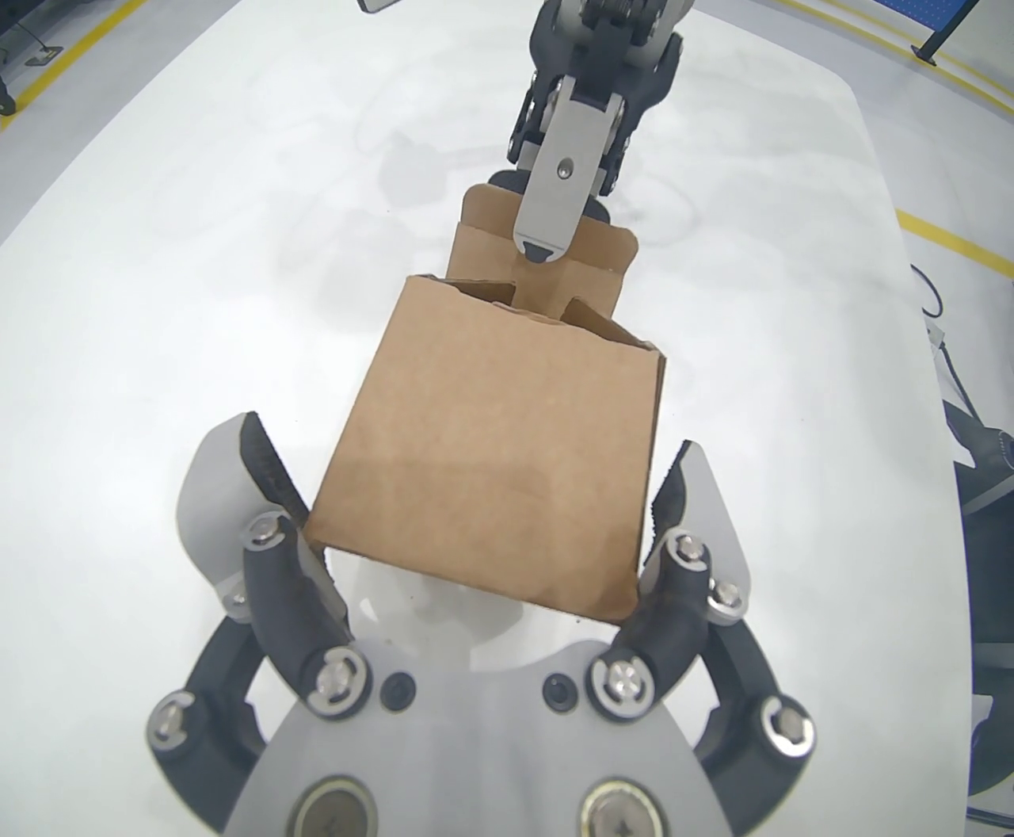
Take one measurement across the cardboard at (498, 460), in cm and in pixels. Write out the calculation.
Real size ~ 7.6 cm
Edges: (466, 584), (538, 314)
Size in pixels = sqrt((538 - 466)**2 + (584 - 314)**2) = 279 px
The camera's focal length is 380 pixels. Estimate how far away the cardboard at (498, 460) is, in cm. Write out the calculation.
Depth = focal length * real size / size in pixels = 380 * 7.6 / 279 = 10.4 cm
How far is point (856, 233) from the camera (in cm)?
28.0
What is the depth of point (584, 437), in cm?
10.1
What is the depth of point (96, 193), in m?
0.20
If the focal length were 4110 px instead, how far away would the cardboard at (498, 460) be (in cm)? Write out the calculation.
Depth = focal length * real size / size in pixels = 4110 * 7.6 / 279 = 112.0 cm
